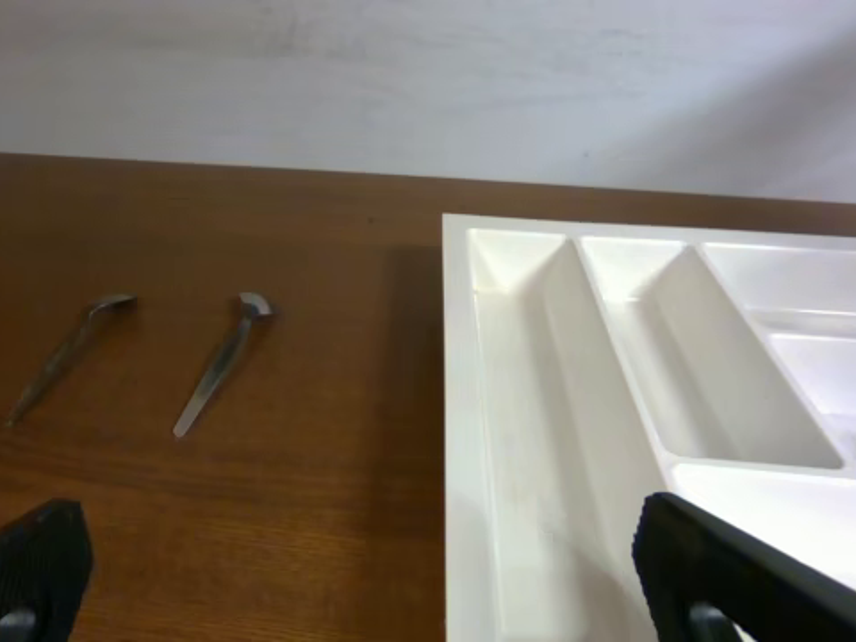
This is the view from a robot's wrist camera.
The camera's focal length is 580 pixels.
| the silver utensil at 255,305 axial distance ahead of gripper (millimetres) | 308 |
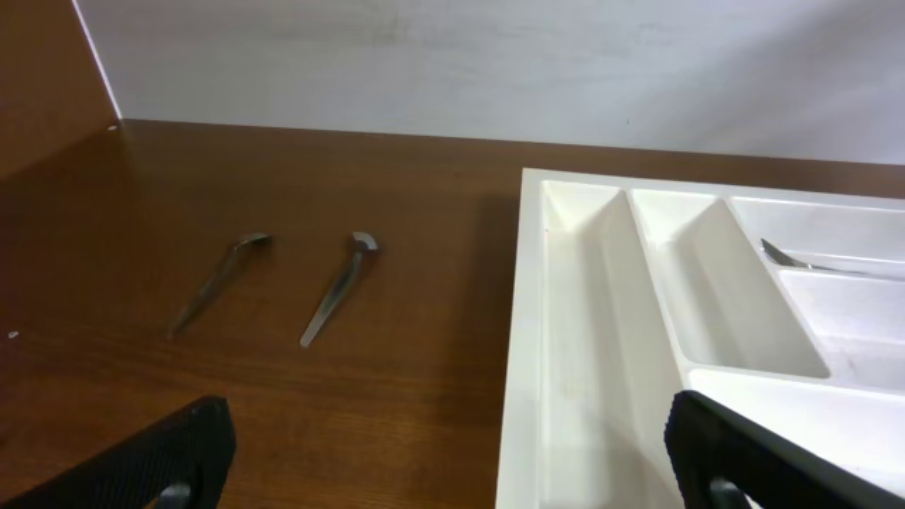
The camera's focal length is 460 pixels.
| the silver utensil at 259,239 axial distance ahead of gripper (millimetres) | 310 |
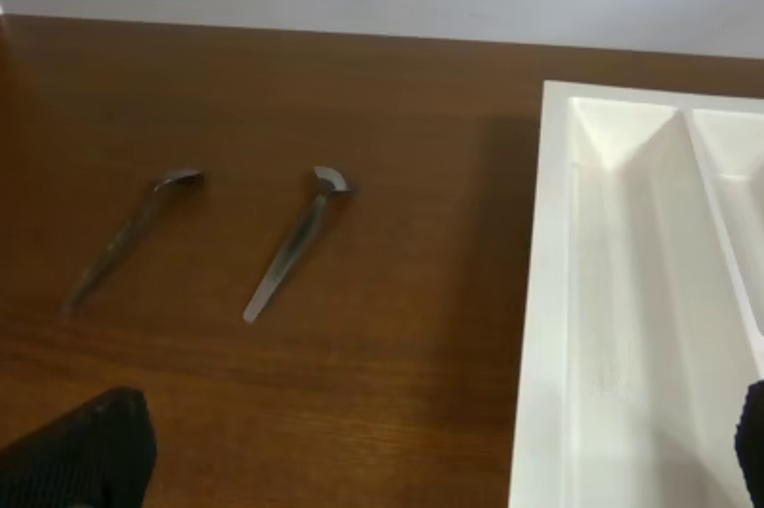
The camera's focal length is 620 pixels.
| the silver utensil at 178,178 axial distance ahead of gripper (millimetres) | 309 |
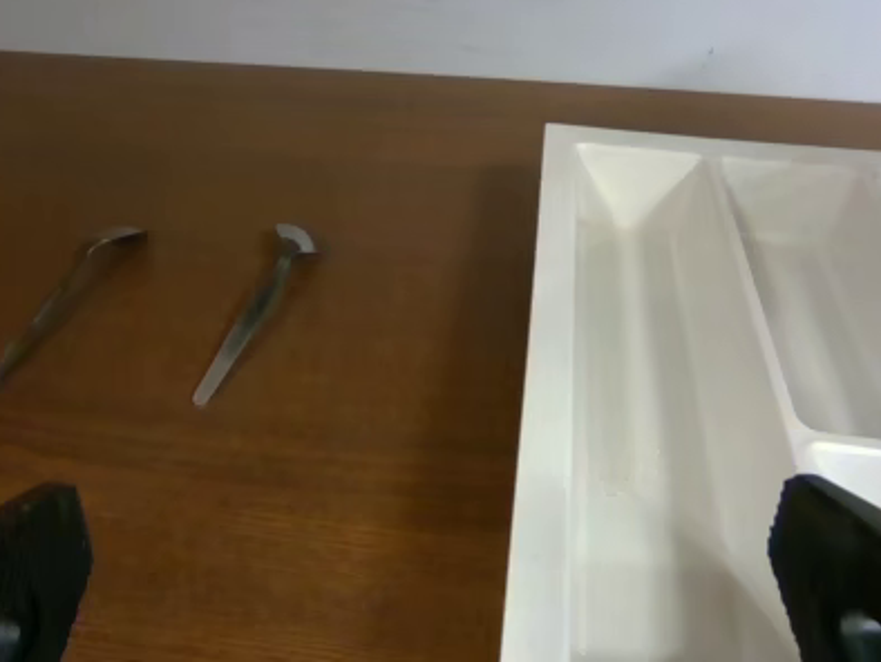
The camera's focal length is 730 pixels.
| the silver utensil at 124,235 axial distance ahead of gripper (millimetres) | 311 |
